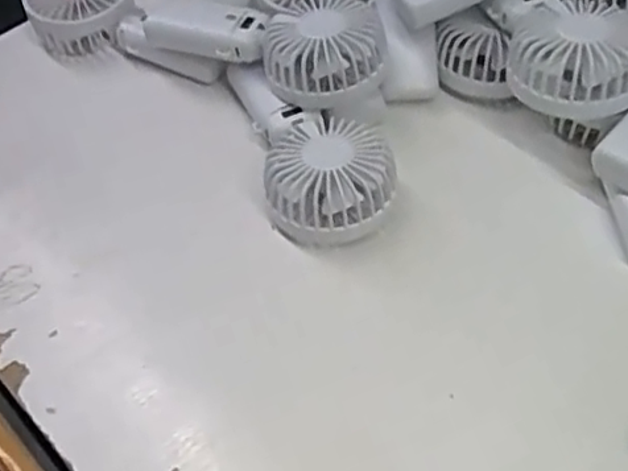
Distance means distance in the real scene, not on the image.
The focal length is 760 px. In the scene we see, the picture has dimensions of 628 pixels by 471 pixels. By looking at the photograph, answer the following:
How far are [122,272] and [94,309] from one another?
32 mm

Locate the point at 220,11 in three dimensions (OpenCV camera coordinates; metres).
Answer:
(-0.070, -0.170, 0.568)

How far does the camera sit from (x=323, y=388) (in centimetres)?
45.3

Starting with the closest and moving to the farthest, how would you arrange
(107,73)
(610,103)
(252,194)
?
(610,103) < (252,194) < (107,73)

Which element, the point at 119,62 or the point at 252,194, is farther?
the point at 119,62

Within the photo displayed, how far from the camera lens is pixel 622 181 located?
1.599 feet

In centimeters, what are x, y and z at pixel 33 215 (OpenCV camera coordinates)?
(-19.9, -1.4, 53.6)

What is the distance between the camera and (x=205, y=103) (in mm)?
584

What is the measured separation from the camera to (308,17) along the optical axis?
0.53m

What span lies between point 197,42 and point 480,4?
8.26 inches

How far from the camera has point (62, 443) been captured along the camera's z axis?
42.6 centimetres

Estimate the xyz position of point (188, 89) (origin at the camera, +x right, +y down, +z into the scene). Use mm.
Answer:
(-100, -117, 600)

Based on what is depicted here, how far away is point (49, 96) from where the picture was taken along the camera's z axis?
2.023 ft

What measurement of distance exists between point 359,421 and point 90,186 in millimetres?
260

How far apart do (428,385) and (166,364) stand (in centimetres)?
15.7

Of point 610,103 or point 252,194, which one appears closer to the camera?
point 610,103

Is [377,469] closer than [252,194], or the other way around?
[377,469]

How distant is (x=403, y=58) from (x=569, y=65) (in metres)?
0.14

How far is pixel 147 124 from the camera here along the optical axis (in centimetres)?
57.8

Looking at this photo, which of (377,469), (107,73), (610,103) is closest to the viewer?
(377,469)

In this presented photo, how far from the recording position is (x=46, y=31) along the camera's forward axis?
620 mm

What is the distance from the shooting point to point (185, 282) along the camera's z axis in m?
0.50
